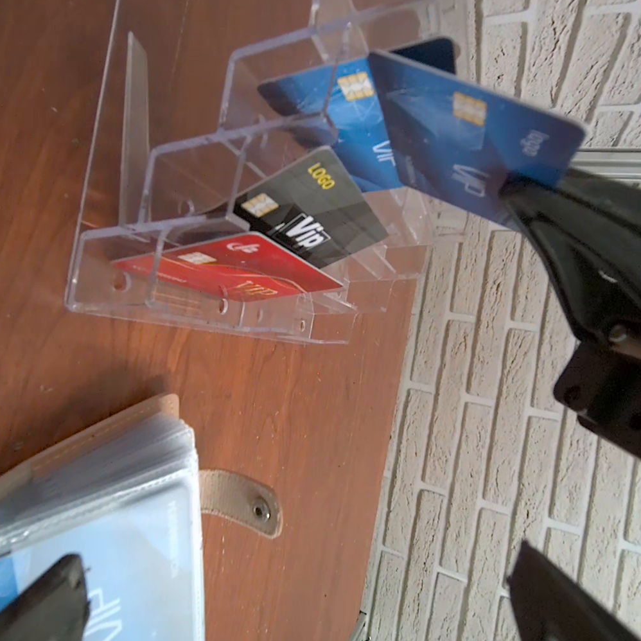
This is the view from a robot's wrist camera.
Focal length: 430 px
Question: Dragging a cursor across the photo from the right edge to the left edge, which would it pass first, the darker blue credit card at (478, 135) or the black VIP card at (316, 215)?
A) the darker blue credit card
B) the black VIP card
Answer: A) the darker blue credit card

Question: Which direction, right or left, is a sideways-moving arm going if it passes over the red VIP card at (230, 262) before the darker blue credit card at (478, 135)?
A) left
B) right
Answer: B) right

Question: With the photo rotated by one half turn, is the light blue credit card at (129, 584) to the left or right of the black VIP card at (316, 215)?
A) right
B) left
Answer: A) right

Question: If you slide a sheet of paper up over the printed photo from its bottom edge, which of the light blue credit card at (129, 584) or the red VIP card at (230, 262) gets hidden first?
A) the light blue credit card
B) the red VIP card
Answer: A) the light blue credit card

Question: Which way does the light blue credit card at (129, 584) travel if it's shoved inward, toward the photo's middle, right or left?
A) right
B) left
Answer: A) right

